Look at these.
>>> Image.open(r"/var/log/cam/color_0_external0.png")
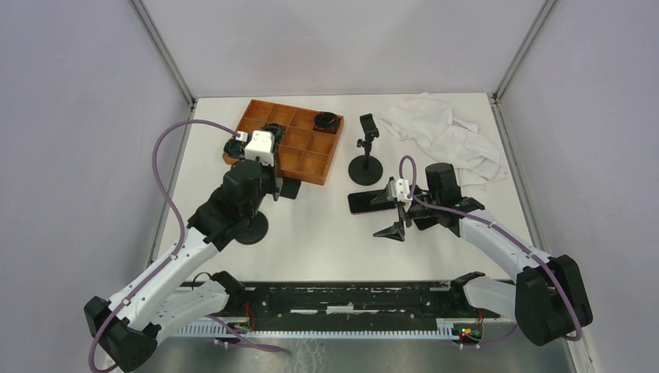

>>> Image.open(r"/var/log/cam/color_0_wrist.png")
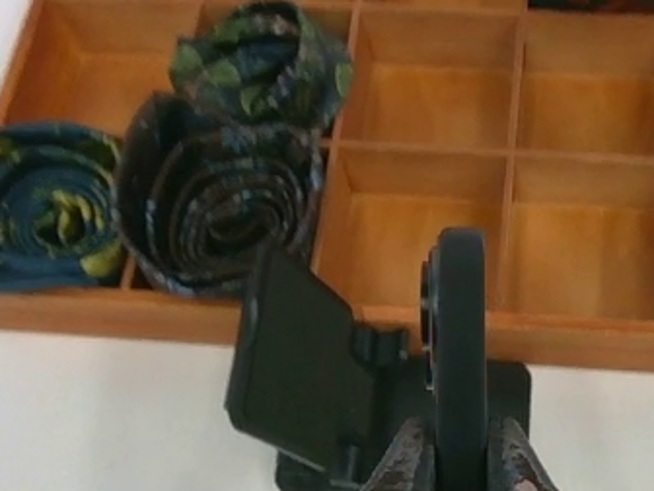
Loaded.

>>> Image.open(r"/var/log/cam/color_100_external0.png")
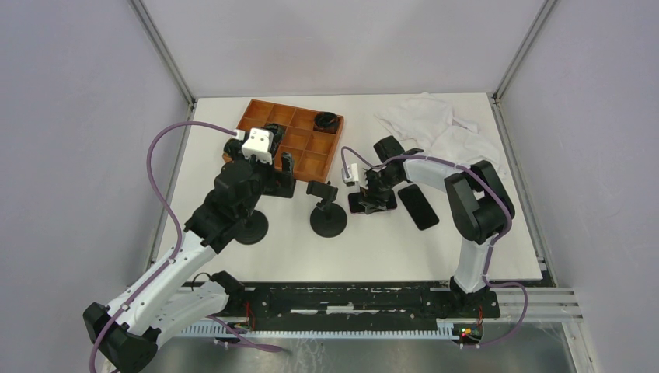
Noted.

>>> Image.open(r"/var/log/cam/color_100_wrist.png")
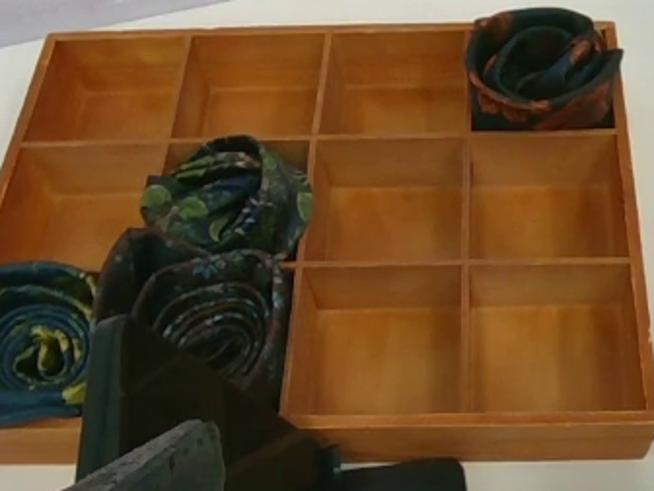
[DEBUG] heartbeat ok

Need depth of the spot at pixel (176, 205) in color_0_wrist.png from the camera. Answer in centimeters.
41.1
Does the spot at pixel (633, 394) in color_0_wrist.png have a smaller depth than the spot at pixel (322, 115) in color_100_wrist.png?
yes
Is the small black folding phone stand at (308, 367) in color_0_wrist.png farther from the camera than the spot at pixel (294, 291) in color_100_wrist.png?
no
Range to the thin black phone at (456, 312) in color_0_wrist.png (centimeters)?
13.5
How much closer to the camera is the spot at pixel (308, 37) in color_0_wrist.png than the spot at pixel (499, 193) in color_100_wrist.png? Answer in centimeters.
8.7
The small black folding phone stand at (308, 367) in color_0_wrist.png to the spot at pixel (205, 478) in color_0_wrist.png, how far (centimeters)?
11.4
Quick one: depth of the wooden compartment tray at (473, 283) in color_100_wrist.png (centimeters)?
43.3
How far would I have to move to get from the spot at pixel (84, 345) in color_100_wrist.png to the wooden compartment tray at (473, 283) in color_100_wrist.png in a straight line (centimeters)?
19.6
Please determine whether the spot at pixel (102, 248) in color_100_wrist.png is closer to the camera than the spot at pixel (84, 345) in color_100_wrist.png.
no
